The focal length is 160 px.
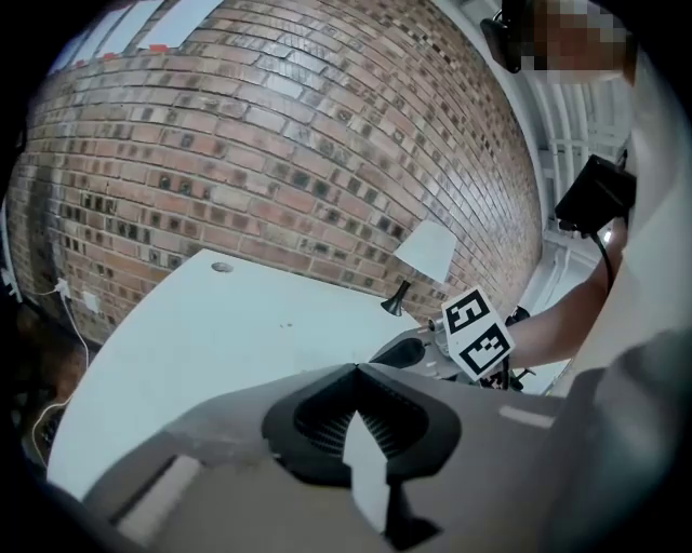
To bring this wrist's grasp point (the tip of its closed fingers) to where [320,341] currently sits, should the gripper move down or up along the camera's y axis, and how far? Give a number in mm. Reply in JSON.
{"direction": "down", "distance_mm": 67}

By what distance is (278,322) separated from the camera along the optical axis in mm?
303

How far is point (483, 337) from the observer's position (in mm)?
136

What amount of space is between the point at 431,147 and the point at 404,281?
566 millimetres

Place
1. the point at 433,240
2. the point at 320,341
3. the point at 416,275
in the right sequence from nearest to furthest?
1. the point at 320,341
2. the point at 433,240
3. the point at 416,275

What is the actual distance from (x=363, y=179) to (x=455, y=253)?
673mm

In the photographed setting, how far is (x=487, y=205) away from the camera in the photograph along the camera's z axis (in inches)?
30.50

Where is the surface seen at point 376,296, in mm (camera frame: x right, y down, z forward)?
(117, 70, 732)

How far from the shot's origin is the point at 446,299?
0.997 metres

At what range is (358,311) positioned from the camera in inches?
20.14

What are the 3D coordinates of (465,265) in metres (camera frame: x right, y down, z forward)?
(0.730, -0.103, 0.919)

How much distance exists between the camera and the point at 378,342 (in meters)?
0.399

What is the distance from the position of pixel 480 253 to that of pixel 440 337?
3.626ft

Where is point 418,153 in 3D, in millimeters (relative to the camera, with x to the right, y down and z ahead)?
(262, -492, 510)

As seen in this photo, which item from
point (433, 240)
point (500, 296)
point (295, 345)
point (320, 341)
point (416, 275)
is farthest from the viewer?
point (500, 296)

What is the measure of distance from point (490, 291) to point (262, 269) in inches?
71.12

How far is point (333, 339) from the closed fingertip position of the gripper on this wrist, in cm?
23.9

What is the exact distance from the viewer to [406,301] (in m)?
0.843

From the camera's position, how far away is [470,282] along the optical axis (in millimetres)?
1043

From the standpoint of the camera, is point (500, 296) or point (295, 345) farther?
point (500, 296)

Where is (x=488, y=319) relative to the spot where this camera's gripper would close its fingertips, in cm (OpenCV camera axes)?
(13.1, -1.5, 2.5)

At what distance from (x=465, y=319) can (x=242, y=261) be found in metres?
0.549

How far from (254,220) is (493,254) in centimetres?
152.0

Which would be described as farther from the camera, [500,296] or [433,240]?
[500,296]

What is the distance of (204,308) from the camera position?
0.754ft

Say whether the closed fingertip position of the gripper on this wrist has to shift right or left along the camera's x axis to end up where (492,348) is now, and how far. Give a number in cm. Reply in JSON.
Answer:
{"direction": "right", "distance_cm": 14.5}

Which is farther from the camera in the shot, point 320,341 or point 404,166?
point 404,166
